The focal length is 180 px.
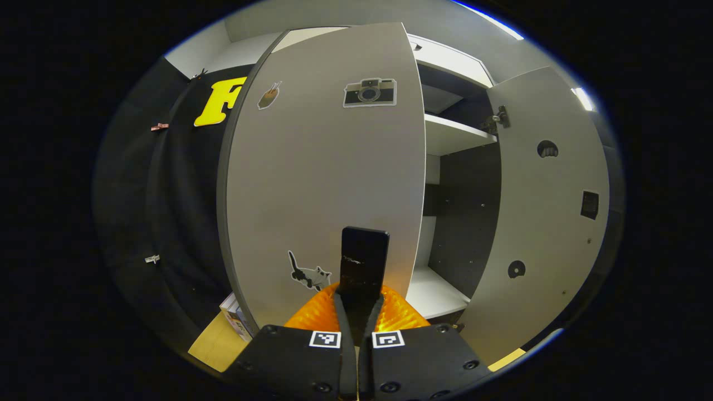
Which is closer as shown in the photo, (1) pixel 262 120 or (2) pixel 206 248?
(1) pixel 262 120

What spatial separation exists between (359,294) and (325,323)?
0.136ft

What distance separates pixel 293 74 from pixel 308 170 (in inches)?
5.23

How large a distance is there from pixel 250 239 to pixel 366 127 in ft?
0.534

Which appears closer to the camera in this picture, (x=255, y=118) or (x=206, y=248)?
(x=255, y=118)

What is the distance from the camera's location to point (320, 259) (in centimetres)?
15.6

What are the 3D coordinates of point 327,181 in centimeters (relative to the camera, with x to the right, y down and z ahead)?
(-2.4, -2.1, 15.1)

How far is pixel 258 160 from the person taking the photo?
0.474ft

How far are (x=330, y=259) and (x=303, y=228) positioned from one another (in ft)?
0.135

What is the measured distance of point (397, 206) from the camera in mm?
149

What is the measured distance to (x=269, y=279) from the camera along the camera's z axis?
0.508 feet

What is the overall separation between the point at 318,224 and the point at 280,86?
0.562 ft

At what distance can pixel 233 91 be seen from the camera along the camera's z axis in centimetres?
43.6

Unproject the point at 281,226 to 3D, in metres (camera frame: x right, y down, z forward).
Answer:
(-0.068, 0.024, 0.151)

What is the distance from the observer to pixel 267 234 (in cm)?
15.1

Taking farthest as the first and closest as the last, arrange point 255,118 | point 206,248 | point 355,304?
point 206,248
point 255,118
point 355,304

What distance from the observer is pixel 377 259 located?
0.115m

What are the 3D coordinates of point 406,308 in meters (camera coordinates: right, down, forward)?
(0.033, 0.078, 0.095)

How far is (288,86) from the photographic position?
5.51 inches

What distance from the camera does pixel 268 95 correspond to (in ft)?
0.454

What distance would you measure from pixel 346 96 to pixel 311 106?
36mm

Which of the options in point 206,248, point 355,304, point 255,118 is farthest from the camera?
point 206,248

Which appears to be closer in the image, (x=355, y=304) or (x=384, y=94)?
(x=355, y=304)
